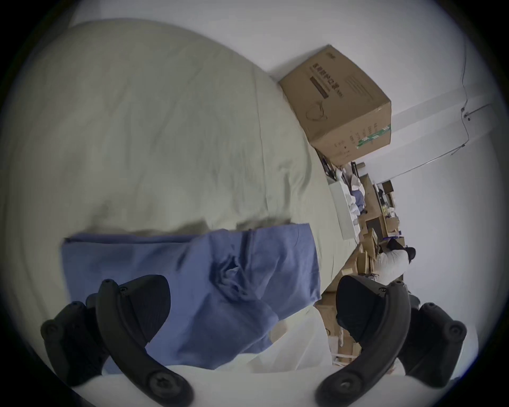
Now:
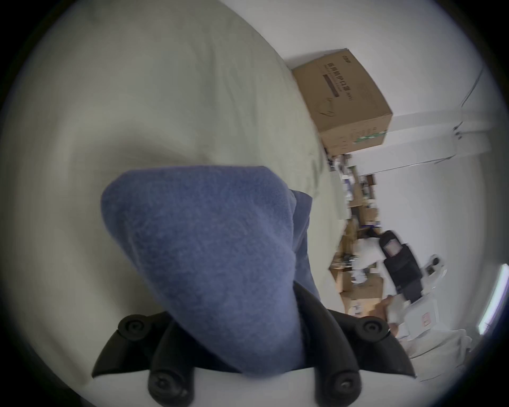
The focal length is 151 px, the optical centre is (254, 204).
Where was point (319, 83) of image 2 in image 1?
[306, 87]
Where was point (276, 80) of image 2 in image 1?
[223, 91]
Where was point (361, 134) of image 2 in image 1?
[362, 134]
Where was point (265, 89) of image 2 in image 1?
[188, 105]
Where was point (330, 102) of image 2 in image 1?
[320, 105]
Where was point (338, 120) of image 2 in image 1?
[330, 123]
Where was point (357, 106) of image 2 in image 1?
[349, 103]
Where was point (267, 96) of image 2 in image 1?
[189, 112]
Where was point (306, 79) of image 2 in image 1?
[293, 87]
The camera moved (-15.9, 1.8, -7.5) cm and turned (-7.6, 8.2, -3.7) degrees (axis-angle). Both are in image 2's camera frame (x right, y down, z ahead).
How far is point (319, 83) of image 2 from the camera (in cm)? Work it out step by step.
Same point in image 1: (306, 87)
Lens distortion: too large to triangulate
Depth ≈ 72.7 cm
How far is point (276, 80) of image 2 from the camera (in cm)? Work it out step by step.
Same point in image 1: (223, 91)
Lens distortion: too large to triangulate
Depth ≈ 32.4 cm
